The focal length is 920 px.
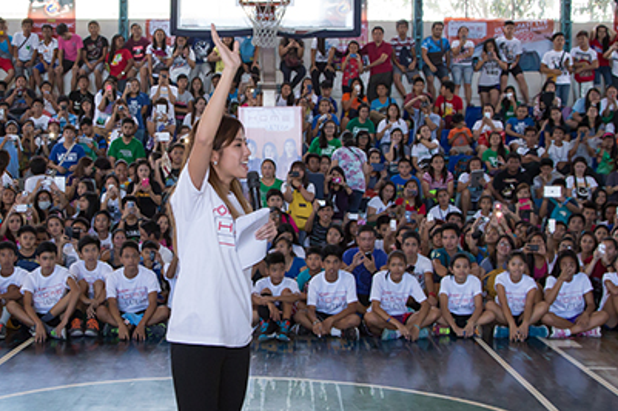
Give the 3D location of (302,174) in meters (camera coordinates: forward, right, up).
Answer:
(11.73, -0.08, 0.40)

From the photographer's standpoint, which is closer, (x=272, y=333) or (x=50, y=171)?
(x=272, y=333)

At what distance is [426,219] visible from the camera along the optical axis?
38.1 ft

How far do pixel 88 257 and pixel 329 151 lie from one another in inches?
185

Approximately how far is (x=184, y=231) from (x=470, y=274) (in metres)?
6.95

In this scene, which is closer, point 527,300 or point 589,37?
point 527,300

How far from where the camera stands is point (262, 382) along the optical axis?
743 cm

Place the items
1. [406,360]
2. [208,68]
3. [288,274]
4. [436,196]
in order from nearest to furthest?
[406,360] → [288,274] → [436,196] → [208,68]

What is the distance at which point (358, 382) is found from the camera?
7.57 m

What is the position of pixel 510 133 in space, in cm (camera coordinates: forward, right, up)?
(1442, 311, 113)

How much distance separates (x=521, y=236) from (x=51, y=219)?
5386 millimetres

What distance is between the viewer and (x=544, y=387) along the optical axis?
7.62 metres

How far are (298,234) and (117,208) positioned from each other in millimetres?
2321

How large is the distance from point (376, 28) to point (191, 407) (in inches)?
528

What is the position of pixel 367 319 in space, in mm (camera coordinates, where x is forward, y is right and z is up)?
(9562, 594, -1169)

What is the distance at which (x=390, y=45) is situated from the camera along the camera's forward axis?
16213mm

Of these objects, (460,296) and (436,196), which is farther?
(436,196)

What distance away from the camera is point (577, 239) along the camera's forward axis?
11.1 metres

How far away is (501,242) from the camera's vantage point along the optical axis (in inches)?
409

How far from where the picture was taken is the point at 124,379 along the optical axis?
7.40 meters

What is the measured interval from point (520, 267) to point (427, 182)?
2.97 metres

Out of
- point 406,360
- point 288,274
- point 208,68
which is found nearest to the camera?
point 406,360

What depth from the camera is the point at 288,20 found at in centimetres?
1364
